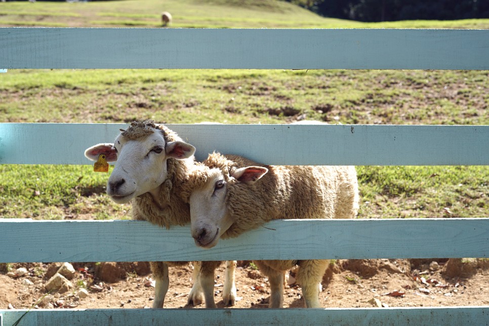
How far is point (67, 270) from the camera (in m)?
4.715
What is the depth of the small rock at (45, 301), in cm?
433.6
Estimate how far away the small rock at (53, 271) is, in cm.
475.4
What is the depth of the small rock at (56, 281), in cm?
449.6
